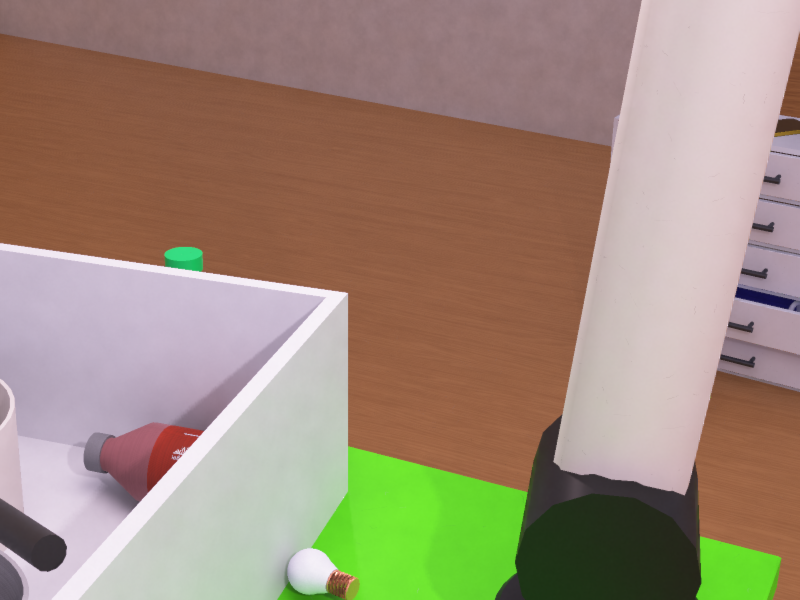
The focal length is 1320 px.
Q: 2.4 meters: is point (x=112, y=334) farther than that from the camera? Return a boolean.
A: False
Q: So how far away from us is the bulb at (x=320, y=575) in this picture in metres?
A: That's 0.90 meters.
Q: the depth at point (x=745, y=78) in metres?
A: The camera is 0.66 meters from point (x=745, y=78).
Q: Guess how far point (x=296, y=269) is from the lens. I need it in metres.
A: Maybe 3.14 meters.
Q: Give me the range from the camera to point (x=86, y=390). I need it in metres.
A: 1.06 meters, roughly.
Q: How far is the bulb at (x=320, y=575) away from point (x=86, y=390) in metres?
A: I get 0.28 meters.
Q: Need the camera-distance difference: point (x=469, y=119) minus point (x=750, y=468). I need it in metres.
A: 1.96 meters more distance.
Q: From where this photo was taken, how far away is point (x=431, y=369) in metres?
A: 2.68 meters from the camera.
